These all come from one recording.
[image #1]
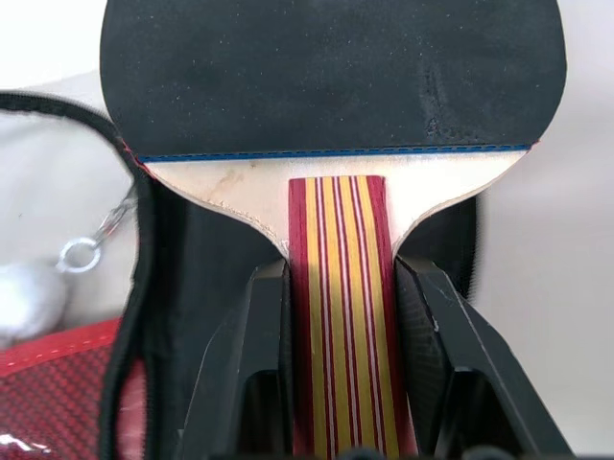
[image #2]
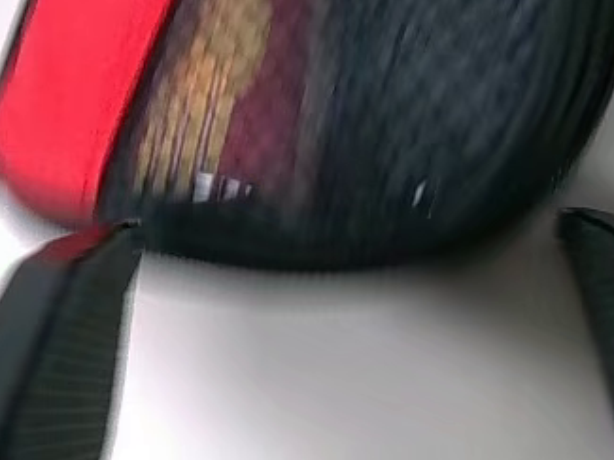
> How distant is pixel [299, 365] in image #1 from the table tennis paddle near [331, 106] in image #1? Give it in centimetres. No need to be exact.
7
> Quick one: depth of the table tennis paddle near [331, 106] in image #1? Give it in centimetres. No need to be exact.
11
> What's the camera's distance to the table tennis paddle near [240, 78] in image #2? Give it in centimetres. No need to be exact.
12
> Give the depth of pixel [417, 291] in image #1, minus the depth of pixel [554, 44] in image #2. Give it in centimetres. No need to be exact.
-2
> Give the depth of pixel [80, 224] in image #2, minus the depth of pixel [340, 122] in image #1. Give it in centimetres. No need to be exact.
2
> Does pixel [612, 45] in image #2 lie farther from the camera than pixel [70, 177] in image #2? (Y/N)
N
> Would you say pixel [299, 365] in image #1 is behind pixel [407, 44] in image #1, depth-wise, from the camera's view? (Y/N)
N
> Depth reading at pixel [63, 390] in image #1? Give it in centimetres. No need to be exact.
17
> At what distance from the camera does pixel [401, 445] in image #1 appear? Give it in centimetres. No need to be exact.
8
